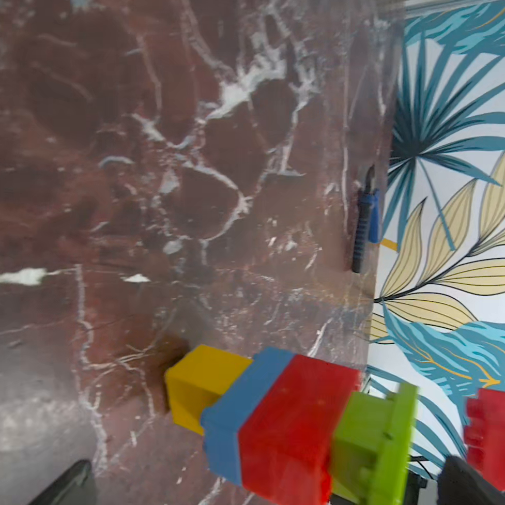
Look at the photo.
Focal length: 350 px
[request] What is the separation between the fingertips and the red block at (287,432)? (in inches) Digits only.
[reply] 2.2
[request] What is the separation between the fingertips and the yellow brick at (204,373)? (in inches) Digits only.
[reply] 4.0
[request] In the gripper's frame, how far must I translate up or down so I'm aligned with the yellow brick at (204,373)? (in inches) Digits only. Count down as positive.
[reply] 1.7
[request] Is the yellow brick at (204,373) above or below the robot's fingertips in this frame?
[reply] above
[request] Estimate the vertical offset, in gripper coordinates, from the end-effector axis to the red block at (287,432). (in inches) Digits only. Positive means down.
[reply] 1.4
